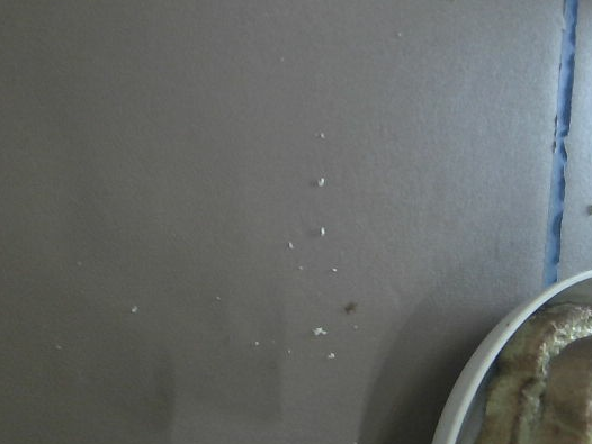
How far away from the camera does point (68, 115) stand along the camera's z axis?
0.545 feet

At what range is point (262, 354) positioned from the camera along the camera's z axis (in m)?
0.190

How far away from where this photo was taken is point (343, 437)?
0.664 feet

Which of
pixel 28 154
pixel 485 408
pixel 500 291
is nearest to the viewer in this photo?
pixel 28 154

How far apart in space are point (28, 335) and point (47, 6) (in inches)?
4.03

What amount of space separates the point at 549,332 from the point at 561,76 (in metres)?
0.130

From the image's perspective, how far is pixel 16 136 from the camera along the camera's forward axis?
16.0 centimetres

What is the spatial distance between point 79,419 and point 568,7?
28.6 cm

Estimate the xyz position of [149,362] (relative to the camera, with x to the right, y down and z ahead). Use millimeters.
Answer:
(-49, 47, 174)

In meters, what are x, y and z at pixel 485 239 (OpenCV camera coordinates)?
(0.086, 0.008, 0.236)

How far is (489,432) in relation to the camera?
210 mm

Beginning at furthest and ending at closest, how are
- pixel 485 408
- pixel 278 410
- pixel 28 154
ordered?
pixel 485 408, pixel 278 410, pixel 28 154

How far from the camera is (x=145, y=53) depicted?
177 millimetres

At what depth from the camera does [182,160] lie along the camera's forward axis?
0.181 meters

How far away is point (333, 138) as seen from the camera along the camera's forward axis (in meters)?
0.205

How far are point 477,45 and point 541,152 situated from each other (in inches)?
2.40

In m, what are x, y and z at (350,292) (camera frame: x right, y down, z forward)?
(0.022, 0.028, 0.206)

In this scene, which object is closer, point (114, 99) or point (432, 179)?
point (114, 99)

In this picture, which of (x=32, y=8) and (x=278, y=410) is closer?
(x=32, y=8)

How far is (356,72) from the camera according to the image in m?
0.211

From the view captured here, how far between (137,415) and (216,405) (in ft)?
0.087

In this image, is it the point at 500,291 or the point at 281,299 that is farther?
the point at 500,291

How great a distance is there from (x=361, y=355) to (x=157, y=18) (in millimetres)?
145
